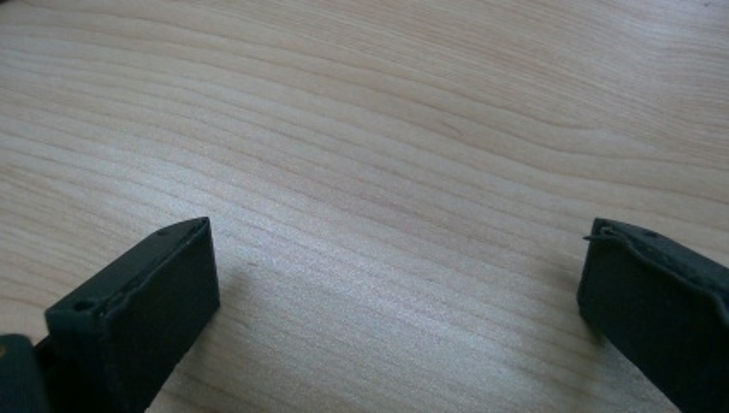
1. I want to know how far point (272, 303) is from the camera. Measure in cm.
9.6 cm
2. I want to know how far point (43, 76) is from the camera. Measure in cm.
13.1 cm
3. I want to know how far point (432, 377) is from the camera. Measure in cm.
8.8 cm
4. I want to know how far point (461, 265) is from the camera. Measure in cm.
10.0 cm
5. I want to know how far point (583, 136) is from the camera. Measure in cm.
11.9 cm
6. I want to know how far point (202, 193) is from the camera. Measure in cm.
11.0 cm
